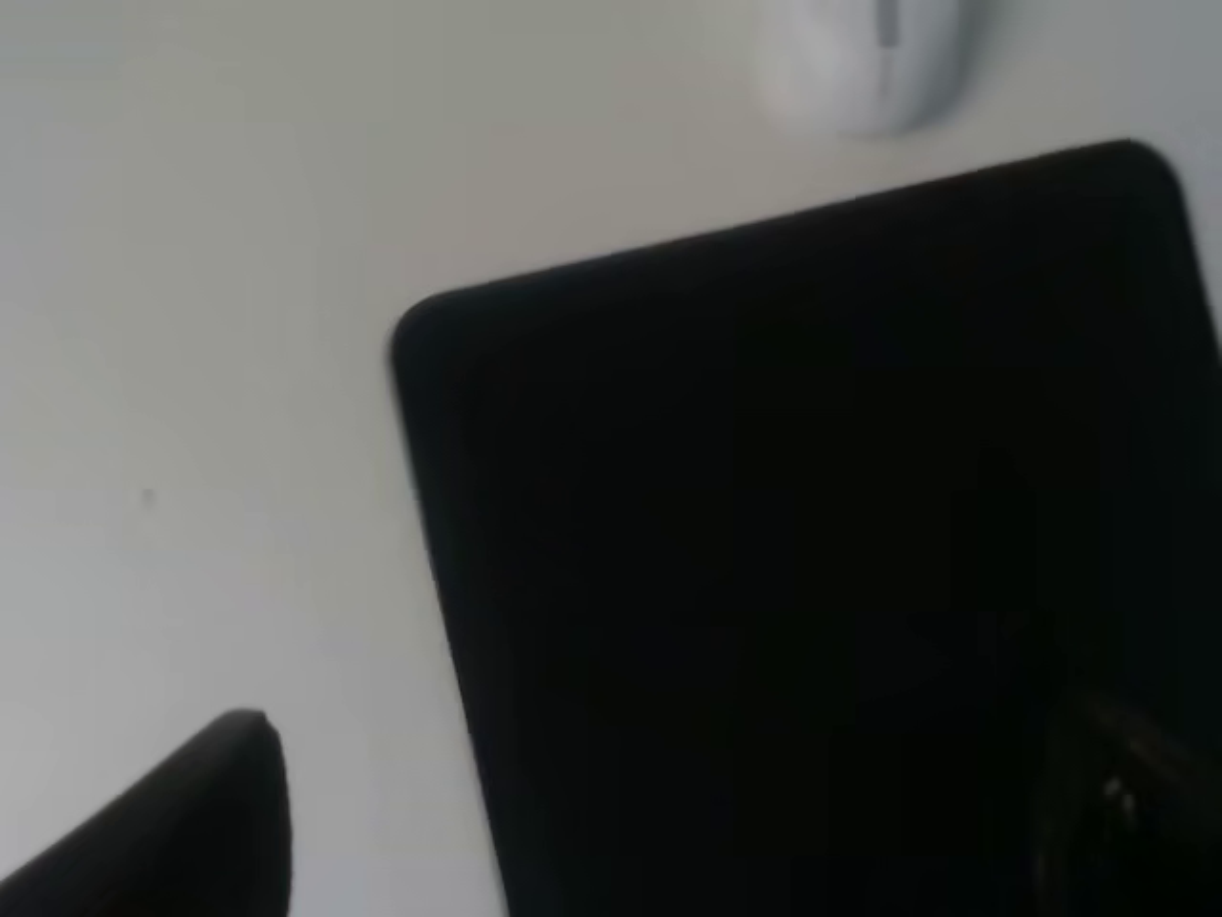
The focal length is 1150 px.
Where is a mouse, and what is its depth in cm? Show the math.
Location: (877, 58)
Endpoints: (766, 67), (967, 67)
Apparent size = 967 - 766 = 201 px
True size ≈ 6.0 cm
Distance = focal length * true size / apparent size = 1150 * 6.0 / 201 = 34.3 cm
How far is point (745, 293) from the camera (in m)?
0.332
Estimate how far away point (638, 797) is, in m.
0.314
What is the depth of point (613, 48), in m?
0.338
